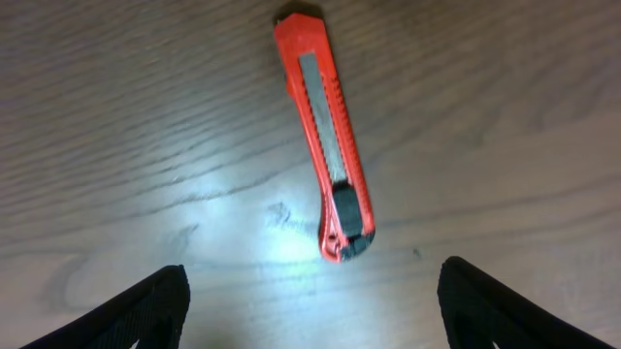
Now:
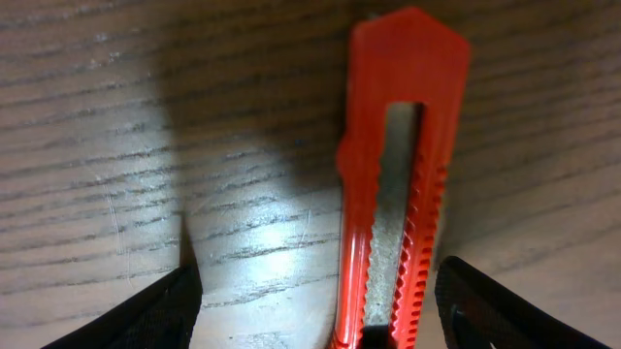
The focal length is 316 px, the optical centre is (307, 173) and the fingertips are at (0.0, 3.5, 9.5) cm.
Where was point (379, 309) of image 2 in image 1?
[338, 169]
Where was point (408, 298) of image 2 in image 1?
[348, 155]
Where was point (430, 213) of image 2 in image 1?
[338, 104]
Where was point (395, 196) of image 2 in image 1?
[319, 99]
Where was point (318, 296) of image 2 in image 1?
[301, 174]
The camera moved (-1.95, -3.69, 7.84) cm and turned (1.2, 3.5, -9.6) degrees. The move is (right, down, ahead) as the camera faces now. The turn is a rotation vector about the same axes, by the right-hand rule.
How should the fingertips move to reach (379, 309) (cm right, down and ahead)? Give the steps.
Same point in image 1: (338, 169)
Lens distortion: small
Without the rotation = (338, 169) rotated by (-1.2, -3.5, 9.6) degrees = (318, 179)
Shift in y = 179 − 309 = -130 px
Pixels from centre = 179 − 173 = 6 px
Depth = (focal length × move down − pixels from centre × move ahead) / shift = (316 × (-3.69) − 6 × 7.84) / (-130) = (-1166.04 − 47.04) / (-130) = -1213.08 / (-130) = 9.3 cm
Right of the camera = (x − centre x) × depth / focal length = (379 − 307) × 9.3 / 316 = 2.1 cm
Down from the camera = (y − centre y) × depth / focal length = (309 − 173) × 9.3 / 316 = 4.0 cm
Offset = (right, down, depth) − fingertips = (2.1, 4.0, 9.3) − (0.0, 3.5, 9.5) = (2.1, 0.5, -0.2) cm
Between the fingers? maybe
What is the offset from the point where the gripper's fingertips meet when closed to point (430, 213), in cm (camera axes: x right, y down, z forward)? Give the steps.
Same point in image 1: (338, 104)
Lens distortion: small
Without the rotation = (338, 104) rotated by (-1.2, -3.5, 9.6) degrees = (329, 116)
Shift in x = 329 − 430 = -101 px
Pixels from centre = 329 − 307 = 22 px
Depth = (focal length × move right − pixels from centre × move ahead) / shift = (316 × (-1.95) − 22 × 7.84) / (-101) = (-616.2 − 172.48) / (-101) = -788.68 / (-101) = 7.8 cm
Right of the camera = (x − centre x) × depth / focal length = (430 − 307) × 7.8 / 316 = 3.0 cm
Down from the camera = (y − centre y) × depth / focal length = (213 − 173) × 7.8 / 316 = 1.0 cm
Offset = (right, down, depth) − fingertips = (3.0, 1.0, 7.8) − (0.0, 3.5, 9.5) = (3.0, -2.5, -1.7) cm
Between the fingers? no
